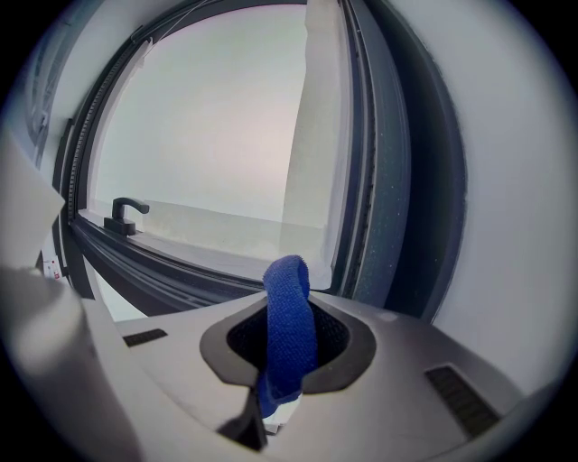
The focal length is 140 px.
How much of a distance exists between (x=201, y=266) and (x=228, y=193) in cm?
9.4

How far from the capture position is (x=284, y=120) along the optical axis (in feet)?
0.476

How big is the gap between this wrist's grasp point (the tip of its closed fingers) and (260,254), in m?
0.072

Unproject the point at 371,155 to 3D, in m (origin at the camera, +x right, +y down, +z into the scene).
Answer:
(0.060, -0.054, 0.086)

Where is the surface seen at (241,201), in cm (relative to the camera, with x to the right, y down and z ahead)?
(-6.2, -3.2, 16.3)

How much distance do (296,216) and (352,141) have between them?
97 millimetres

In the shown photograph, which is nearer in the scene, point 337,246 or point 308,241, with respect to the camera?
point 337,246

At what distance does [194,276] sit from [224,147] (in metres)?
0.162

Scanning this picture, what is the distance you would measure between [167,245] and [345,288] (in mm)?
233

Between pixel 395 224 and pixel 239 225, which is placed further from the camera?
pixel 239 225

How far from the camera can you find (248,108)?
0.146m

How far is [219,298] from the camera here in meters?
0.112

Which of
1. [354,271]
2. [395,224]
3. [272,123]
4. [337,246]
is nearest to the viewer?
[395,224]

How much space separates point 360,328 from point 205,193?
208 millimetres

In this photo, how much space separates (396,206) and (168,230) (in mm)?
286

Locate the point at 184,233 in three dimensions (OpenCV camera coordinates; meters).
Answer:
(-0.160, 0.009, 0.174)

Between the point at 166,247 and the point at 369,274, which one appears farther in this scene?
the point at 166,247

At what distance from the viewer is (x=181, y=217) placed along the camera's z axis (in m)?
0.171

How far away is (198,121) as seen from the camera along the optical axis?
0.496 ft

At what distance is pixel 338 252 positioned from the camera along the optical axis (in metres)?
0.116

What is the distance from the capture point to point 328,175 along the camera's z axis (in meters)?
0.151

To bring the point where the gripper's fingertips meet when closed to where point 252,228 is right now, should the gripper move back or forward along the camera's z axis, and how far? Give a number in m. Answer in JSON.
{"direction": "forward", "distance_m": 0.060}

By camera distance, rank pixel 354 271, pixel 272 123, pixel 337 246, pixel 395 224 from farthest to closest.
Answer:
1. pixel 272 123
2. pixel 337 246
3. pixel 354 271
4. pixel 395 224

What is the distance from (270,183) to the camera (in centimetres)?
15.7

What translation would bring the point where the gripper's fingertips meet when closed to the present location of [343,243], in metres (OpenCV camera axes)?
(0.053, -0.039, 0.007)

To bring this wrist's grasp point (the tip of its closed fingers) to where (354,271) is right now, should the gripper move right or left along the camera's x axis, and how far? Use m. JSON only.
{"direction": "right", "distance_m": 0.056}

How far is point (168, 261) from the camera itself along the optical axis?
0.422ft
